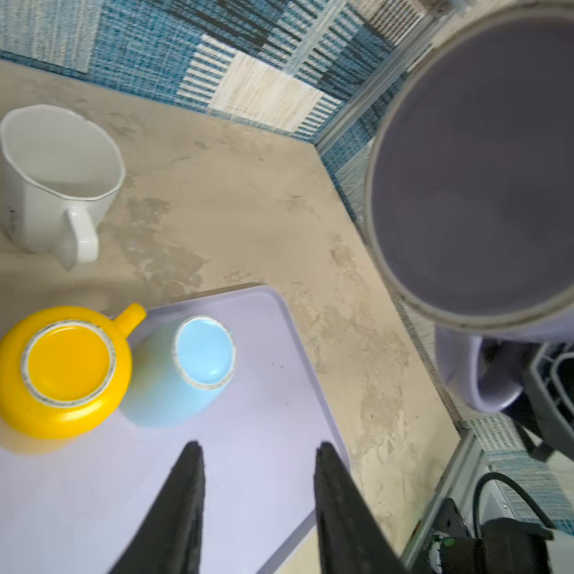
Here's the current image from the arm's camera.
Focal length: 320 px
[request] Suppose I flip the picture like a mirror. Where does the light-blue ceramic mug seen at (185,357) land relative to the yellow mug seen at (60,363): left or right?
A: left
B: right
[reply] A
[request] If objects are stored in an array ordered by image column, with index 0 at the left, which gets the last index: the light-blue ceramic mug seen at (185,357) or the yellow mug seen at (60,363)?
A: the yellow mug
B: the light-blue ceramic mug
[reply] B
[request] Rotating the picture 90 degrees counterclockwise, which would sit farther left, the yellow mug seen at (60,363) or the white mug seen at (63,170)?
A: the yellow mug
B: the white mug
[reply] B
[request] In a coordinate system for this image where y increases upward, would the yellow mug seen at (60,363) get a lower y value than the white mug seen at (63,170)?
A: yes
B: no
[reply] A
